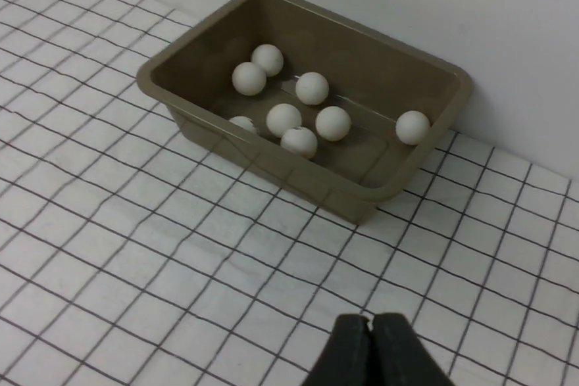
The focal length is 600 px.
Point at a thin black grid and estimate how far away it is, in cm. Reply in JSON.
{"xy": [506, 233], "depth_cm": 62.7}
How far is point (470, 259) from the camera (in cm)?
59.7
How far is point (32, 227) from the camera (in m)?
0.547
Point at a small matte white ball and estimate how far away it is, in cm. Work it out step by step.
Location: (249, 73)
Opposite edges: (232, 78), (266, 78)
Size in pixels = 266 - 232 = 34 px
Actual size ≈ 3.7 cm
Distance = focal length * actual size / size in pixels = 600 * 3.7 / 34 = 65.3 cm
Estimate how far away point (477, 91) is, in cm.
63.6
